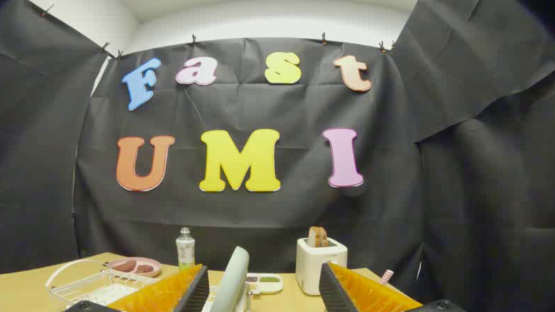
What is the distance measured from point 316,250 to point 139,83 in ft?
4.127

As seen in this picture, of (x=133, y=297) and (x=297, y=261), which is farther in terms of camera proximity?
(x=297, y=261)

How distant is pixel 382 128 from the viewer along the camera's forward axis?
3.357ft

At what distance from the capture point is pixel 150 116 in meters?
0.988

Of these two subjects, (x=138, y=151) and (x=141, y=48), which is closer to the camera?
(x=138, y=151)

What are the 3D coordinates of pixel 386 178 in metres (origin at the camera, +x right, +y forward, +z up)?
(0.506, 0.953, -0.106)

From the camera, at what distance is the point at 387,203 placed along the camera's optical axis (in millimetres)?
921

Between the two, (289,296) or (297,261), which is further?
(297,261)

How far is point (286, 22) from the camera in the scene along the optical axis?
129.7 cm

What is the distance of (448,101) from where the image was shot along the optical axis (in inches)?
27.81

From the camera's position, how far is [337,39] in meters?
1.235

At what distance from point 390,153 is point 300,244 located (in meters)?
0.661

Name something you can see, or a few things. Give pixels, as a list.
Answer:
- small clear bottle (185,247)
- clear wire-framed basket (90,282)
- pale green round plate (228,296)

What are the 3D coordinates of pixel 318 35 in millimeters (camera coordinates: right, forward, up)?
(268, 1247, 906)

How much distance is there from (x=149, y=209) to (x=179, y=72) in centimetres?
82.0

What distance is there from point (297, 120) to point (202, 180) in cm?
52.8

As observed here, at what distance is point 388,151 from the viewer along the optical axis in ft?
3.229

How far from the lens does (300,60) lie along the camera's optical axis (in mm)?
1145
